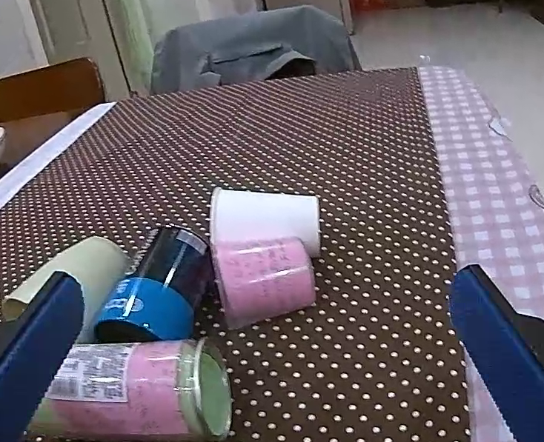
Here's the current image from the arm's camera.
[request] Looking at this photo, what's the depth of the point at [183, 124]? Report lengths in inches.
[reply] Roughly 28.1 in
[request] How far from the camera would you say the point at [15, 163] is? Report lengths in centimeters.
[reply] Roughly 73.3 cm
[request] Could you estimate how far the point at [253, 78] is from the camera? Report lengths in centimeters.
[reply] Roughly 101.2 cm
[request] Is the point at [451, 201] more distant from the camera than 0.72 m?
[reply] No
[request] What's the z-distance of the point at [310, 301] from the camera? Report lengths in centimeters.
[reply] Roughly 33.0 cm
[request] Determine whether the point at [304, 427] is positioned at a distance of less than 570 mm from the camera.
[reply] Yes
